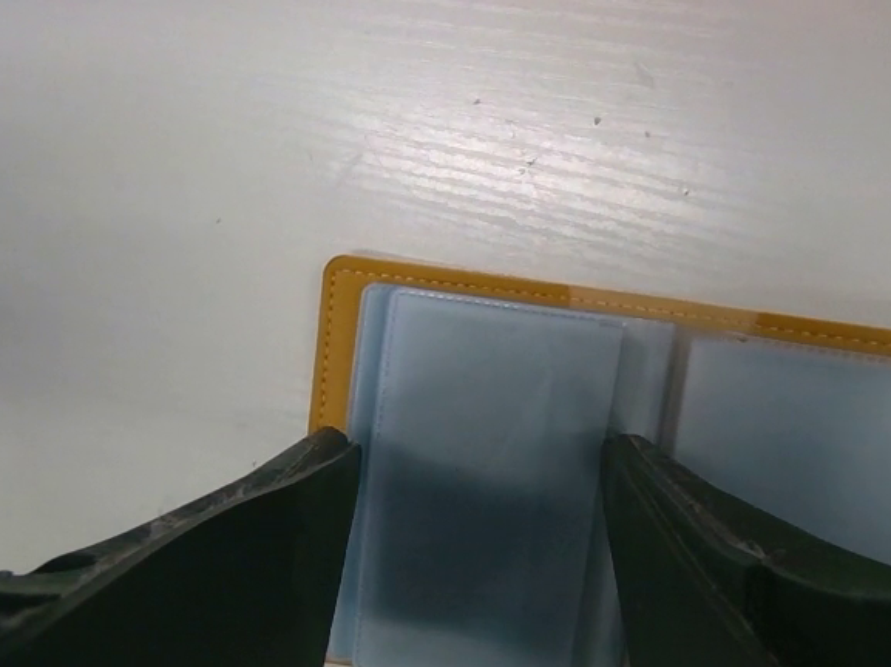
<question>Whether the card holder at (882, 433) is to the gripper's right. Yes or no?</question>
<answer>yes</answer>
